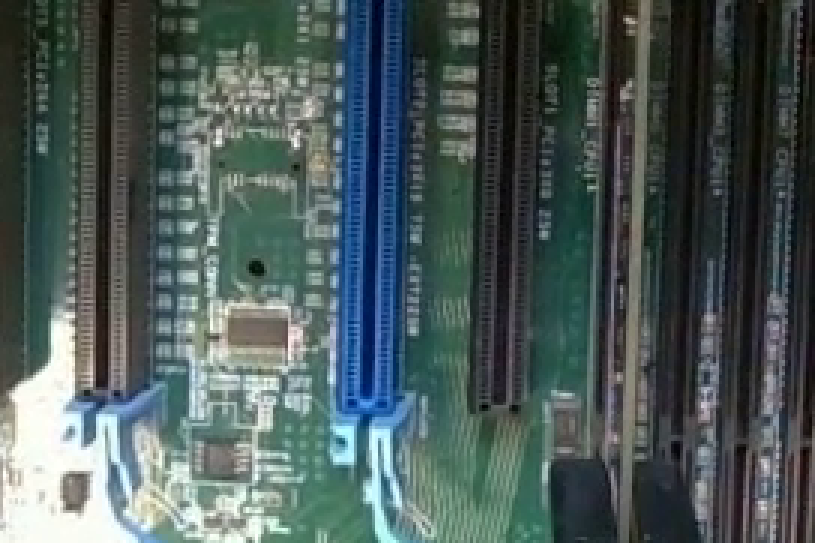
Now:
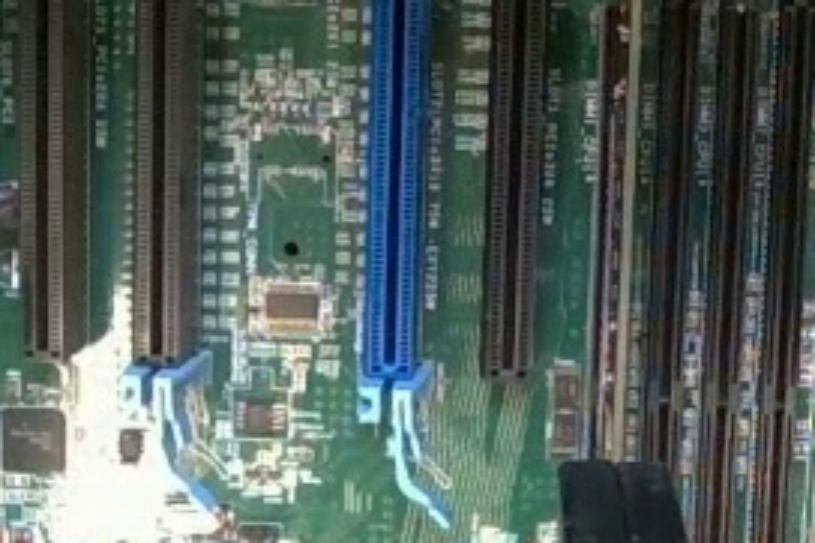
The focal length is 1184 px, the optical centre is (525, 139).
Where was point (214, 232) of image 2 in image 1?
[169, 249]
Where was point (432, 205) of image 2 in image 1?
[415, 218]
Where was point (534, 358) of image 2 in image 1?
[530, 390]
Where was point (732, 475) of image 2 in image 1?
[753, 521]
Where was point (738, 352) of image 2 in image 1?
[759, 382]
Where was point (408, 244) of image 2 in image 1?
[388, 262]
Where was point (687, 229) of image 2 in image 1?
[701, 244]
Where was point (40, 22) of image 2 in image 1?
out of view
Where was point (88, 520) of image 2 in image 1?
out of view
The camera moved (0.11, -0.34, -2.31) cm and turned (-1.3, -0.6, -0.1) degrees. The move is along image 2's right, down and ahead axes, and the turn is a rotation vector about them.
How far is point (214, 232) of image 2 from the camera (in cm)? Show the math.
Match in image 1: (169, 249)
Lens distortion: small
Without the rotation = (169, 249) rotated by (1.3, 0.6, 0.1) degrees = (183, 221)
Shift in x = 183 − 214 = -31 px
Pixels from centre = 183 − 525 = -342 px
Depth = (focal length × move right − pixels from centre × move ahead) ÷ shift = (1184 × 0.11 − (-342) × (-2.31)) ÷ (-31) = (130.24 − 790.02) ÷ (-31) = -659.78 ÷ (-31) = 21.3 cm
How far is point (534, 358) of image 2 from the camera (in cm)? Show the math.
Match in image 1: (530, 390)
Lens distortion: small
Without the rotation = (530, 390) rotated by (1.3, 0.6, 0.1) degrees = (542, 362)
Shift in x = 542 − 534 = 8 px, too small to triangulate
Estimated depth ≈ 21.5 cm
